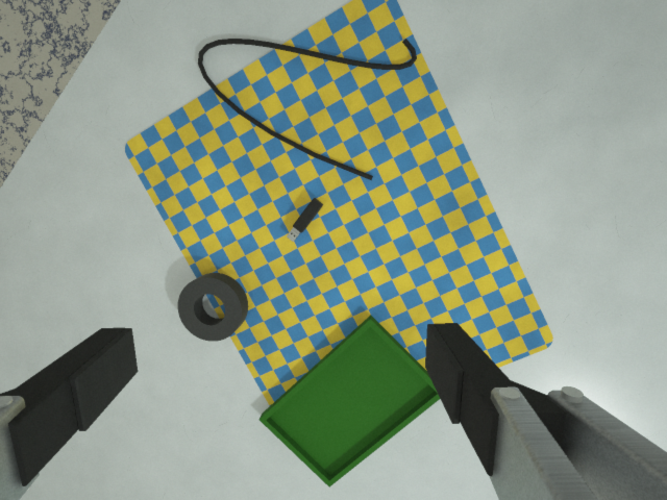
(1) How far does the camera sit from the tray at x=351, y=402 in millimetres? Tell me briefly.
Solution: Roughly 398 mm.
(2) Of the spot at pixel x=664, y=191 and the spot at pixel x=82, y=225, which one is farther from the camera? Tell me briefly.
Solution: Looks like the spot at pixel x=82, y=225.
(3) What's the distance from my viewpoint to the plug at x=304, y=219 in millimetres? Answer in a sentence.
Solution: It's about 362 mm away.
(4) What distance separates the spot at pixel x=238, y=91 from the camera in millimetres? Tell me briefly.
Solution: Around 358 mm.
(5) Quick sanity check: the spot at pixel x=463, y=171 more than 200 mm out from the camera? Reply YES or NO.
Solution: YES
(6) The spot at pixel x=500, y=234: more than 460 mm from the lens or not? Reply YES or NO.
Solution: NO
(7) For this image, determine the depth of the spot at pixel x=513, y=230. In millimetres, please. Tell me briefly.
Solution: About 353 mm.
